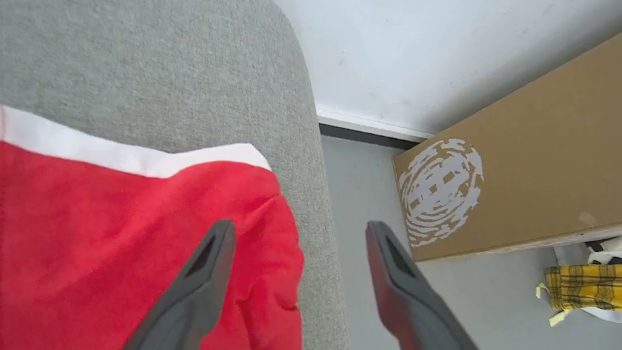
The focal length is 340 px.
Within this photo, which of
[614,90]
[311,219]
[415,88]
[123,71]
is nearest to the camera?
[123,71]

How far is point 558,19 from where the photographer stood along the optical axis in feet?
1.661

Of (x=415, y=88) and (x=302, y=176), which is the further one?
(x=415, y=88)

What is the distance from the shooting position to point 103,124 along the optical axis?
0.177 meters

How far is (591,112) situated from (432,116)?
0.286 m

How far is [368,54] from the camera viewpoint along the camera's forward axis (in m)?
0.532

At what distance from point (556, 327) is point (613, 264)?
208 millimetres

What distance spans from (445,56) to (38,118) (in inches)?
21.80

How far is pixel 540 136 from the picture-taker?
553mm

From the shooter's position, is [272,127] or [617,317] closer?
[272,127]

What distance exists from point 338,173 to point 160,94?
549 mm

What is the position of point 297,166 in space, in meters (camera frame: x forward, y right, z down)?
(0.248, -0.011, -0.006)

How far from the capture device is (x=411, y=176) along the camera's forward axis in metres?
0.769

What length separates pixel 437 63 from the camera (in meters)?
0.574

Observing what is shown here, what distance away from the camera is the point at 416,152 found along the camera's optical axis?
2.514 ft

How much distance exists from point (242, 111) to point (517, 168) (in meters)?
0.517

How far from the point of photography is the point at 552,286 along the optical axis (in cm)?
87.5

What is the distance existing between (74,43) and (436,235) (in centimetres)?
66.6

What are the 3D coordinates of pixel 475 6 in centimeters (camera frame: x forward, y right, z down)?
(46.5, 21.7, -22.3)

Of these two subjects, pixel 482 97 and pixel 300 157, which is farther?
pixel 482 97

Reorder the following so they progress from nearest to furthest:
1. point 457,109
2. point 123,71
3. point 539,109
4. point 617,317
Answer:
point 123,71 → point 539,109 → point 457,109 → point 617,317

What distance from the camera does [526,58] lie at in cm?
58.5

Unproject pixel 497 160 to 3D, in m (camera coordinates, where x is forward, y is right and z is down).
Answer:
(0.610, 0.323, -0.026)
